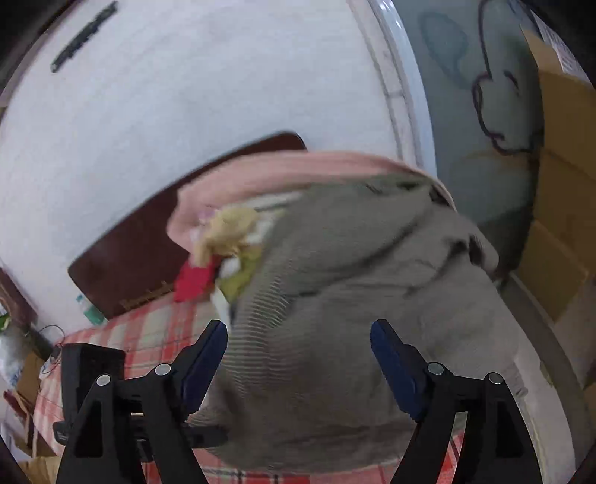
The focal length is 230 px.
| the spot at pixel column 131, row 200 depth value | 414 mm. |
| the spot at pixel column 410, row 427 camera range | 156 mm. |
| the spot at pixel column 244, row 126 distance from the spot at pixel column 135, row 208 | 309 mm. |
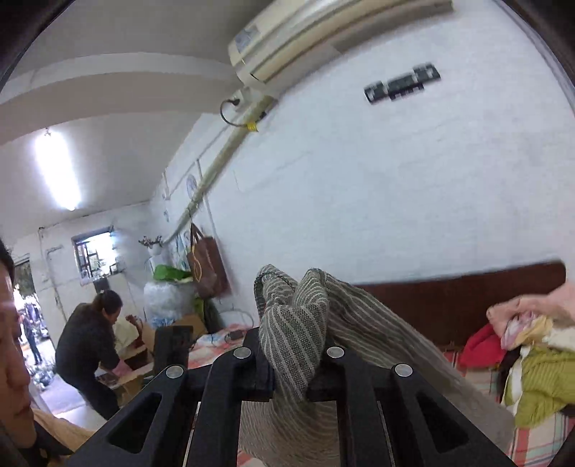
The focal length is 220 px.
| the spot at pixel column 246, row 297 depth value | 1190 mm. |
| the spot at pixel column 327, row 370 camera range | 75 mm. |
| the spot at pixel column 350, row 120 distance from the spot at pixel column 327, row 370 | 703 mm. |
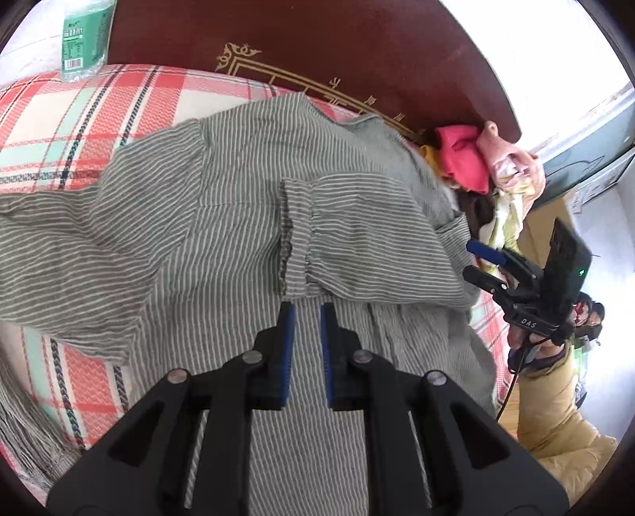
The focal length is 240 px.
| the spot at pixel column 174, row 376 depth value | 62 mm. |
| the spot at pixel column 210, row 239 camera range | 149 mm. |
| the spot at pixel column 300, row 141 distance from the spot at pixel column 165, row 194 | 125 mm. |
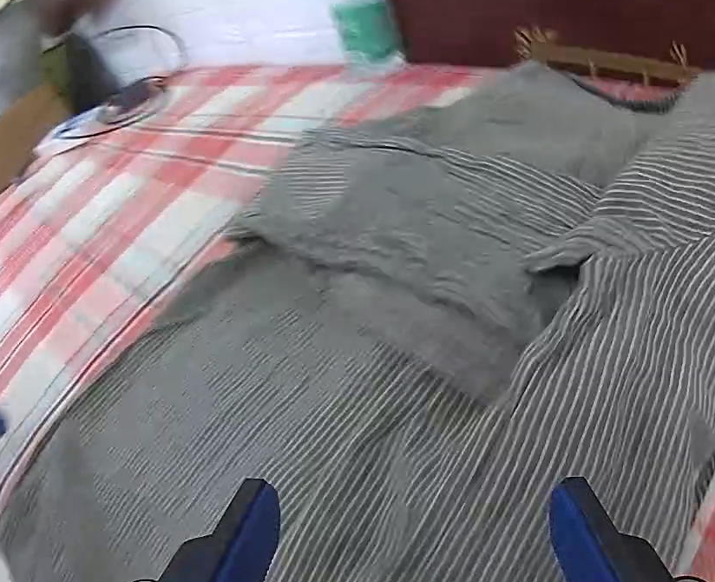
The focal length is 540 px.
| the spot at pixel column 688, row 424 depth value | 172 mm. |
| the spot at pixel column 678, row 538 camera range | 148 mm. |
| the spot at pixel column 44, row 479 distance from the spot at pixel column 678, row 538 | 383 mm. |
